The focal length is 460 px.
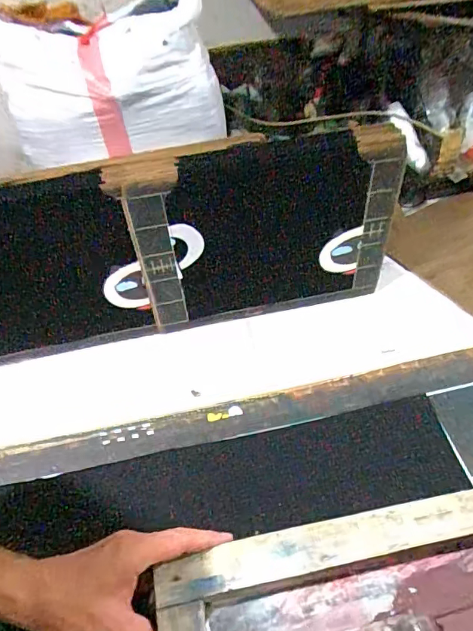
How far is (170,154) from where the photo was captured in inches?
52.10

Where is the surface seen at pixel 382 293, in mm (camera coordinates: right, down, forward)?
(562, -84, 1799)

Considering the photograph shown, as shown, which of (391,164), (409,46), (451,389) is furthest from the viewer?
(409,46)

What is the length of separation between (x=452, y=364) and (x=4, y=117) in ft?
6.019

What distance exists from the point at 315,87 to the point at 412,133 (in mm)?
462

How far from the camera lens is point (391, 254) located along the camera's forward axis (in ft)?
6.019

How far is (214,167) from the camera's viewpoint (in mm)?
1328

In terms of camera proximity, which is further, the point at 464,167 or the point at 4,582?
the point at 464,167

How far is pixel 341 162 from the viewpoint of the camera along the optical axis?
53.32 inches

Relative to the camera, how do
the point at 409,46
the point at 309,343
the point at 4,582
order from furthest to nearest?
1. the point at 309,343
2. the point at 409,46
3. the point at 4,582

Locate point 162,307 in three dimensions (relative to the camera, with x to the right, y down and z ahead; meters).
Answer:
(-0.259, -0.028, 1.602)

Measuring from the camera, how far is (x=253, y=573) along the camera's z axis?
382mm

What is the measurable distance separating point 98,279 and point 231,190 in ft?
1.694

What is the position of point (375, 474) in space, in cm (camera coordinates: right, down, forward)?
(15.2, 17.5, 51.5)

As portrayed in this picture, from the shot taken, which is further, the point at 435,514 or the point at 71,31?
the point at 71,31

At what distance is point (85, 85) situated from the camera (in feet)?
3.796

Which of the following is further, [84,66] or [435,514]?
[84,66]

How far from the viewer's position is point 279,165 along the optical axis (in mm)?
1331

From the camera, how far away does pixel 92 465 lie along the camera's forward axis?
523mm

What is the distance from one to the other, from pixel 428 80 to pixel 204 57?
89.6 centimetres

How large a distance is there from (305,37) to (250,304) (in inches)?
36.12

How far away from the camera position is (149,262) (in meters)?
1.449

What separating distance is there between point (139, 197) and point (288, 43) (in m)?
0.794
